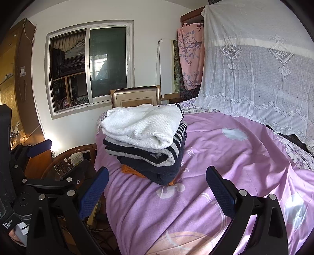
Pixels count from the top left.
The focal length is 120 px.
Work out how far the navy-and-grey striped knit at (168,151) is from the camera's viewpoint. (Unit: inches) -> 9.6 in
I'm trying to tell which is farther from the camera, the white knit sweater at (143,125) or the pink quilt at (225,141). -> The pink quilt
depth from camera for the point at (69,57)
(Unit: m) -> 1.197 m
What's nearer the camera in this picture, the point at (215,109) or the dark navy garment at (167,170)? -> The dark navy garment at (167,170)
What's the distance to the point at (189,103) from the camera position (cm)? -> 104.1 cm
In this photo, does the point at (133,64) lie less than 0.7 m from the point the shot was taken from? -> No
